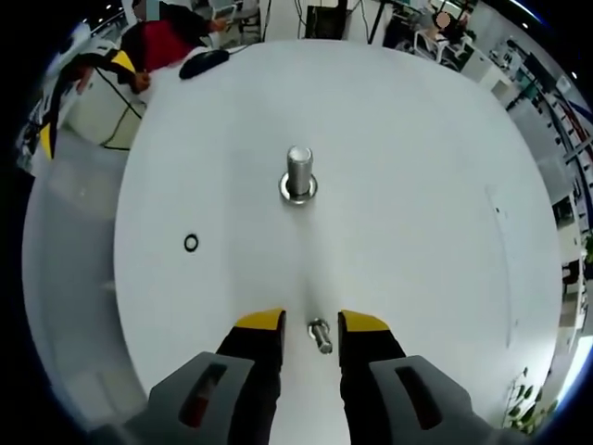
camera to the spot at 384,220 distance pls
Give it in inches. about 7.6 inches
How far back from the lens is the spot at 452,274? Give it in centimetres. about 17.9 centimetres
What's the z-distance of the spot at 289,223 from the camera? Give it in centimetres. about 18.8 centimetres
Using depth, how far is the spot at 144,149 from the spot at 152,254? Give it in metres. about 0.170 metres
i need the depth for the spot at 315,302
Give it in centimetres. about 17.0 centimetres
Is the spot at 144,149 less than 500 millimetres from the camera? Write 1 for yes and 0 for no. 1
